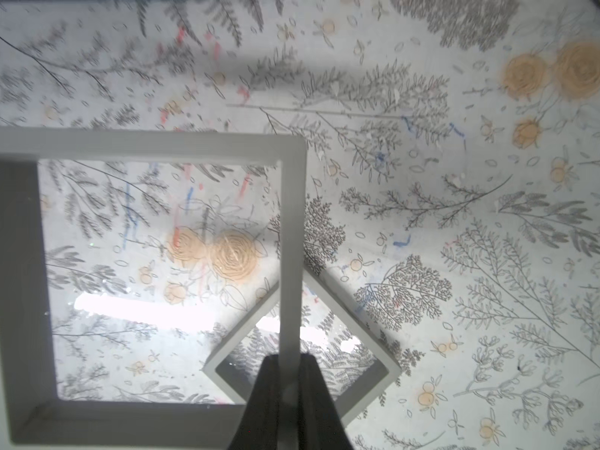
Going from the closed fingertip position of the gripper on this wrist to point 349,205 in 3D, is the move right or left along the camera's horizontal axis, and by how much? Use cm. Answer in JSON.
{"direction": "right", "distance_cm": 4.2}

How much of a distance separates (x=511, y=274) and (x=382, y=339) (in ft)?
0.372

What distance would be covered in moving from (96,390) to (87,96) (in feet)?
0.717

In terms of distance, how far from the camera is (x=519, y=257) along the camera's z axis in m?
0.208

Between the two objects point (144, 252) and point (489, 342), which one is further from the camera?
point (489, 342)

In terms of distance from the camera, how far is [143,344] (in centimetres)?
19.2

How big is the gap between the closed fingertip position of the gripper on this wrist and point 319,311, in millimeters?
116

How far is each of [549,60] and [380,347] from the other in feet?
0.763

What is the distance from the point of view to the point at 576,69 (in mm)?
193

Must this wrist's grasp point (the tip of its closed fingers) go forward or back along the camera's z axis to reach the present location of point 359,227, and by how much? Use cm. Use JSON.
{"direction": "forward", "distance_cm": 10.6}

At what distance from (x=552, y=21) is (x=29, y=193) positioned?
328 millimetres

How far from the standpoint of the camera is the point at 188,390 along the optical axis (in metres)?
0.204

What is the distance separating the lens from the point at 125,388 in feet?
0.647

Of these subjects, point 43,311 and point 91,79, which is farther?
point 91,79

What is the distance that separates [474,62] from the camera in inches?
7.53

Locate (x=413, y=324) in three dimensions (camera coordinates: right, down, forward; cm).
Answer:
(9.2, 7.6, 21.1)

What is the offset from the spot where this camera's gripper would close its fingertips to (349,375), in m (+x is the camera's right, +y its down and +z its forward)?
(0.045, 0.067, 0.118)

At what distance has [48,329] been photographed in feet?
0.324

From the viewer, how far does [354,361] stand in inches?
8.37

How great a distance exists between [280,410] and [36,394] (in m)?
0.099

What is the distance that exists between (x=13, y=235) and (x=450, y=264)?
0.841 feet

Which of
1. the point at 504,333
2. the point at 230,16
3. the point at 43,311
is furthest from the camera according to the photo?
the point at 504,333

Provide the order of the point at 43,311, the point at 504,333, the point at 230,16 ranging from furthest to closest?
the point at 504,333 → the point at 230,16 → the point at 43,311

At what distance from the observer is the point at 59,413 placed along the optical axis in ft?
0.326

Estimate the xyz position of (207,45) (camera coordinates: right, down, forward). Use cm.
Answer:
(-6.9, -12.6, 18.6)

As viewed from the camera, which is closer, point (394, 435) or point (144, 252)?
point (144, 252)

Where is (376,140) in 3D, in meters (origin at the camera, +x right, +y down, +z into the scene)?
(0.058, -0.061, 0.195)
